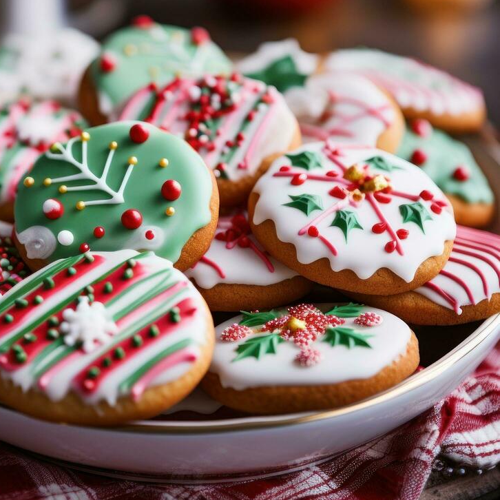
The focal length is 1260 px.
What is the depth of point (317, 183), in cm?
41.7
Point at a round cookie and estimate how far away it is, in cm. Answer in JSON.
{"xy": [97, 339], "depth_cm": 36.9}
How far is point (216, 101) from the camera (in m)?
0.448
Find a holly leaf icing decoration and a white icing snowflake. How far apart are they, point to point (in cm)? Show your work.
Holly leaf icing decoration: pixel (258, 346), depth ≈ 37.8 cm
White icing snowflake: pixel (87, 325), depth ≈ 37.1 cm
Difference in the image plane ≈ 5.2 cm
Depth difference = 37.8 - 37.1 = 0.7 cm
Straight-line distance = √(difference in the image plane² + depth difference²) = √(5.2² + 0.7²) = 5.2 cm
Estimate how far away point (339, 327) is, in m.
0.386
